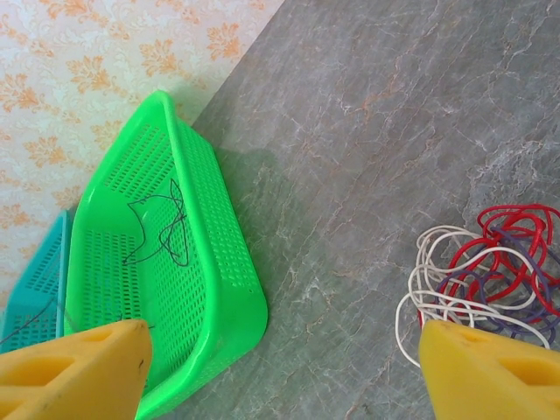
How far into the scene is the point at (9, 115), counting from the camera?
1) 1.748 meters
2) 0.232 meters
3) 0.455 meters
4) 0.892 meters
3
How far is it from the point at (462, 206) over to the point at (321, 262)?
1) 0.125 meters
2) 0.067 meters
1
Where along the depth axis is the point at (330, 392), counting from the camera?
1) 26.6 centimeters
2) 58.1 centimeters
1
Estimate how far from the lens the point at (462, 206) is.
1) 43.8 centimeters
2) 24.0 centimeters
2
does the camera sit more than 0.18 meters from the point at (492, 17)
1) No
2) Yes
2
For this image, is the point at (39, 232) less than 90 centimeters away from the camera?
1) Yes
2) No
1
